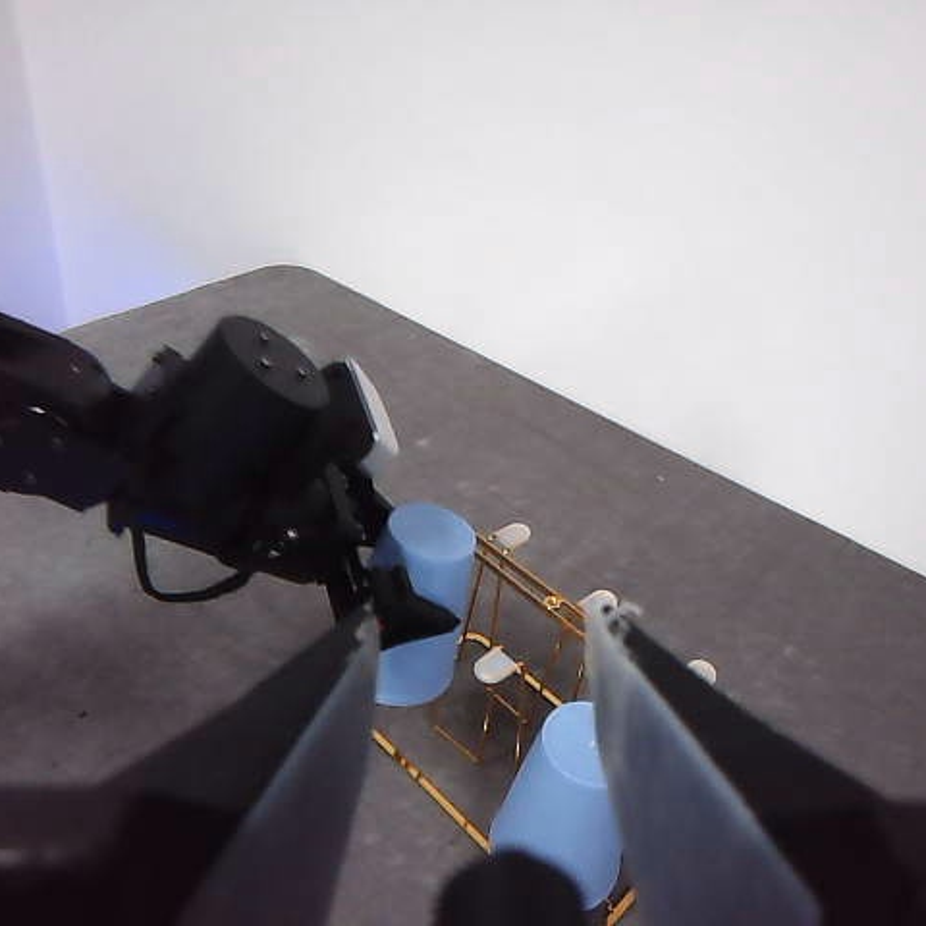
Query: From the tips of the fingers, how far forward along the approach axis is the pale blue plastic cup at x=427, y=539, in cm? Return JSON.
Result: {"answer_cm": 30.1}
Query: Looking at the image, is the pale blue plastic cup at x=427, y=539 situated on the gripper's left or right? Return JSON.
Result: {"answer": "left"}
